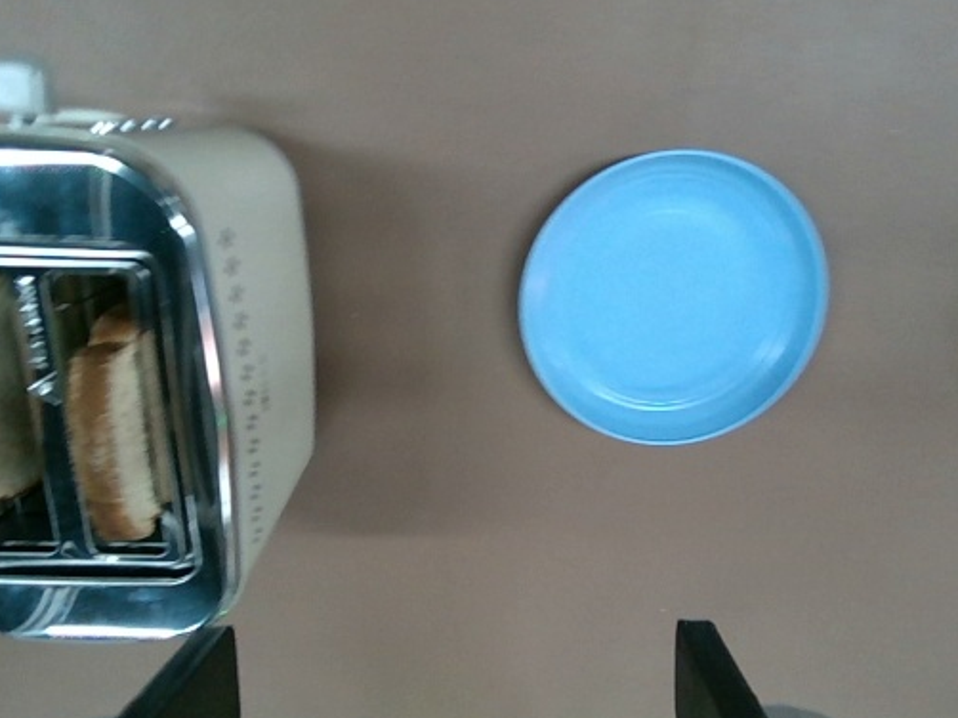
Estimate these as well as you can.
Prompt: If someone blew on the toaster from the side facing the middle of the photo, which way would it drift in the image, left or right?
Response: left

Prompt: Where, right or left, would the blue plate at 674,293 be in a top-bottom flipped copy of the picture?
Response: right

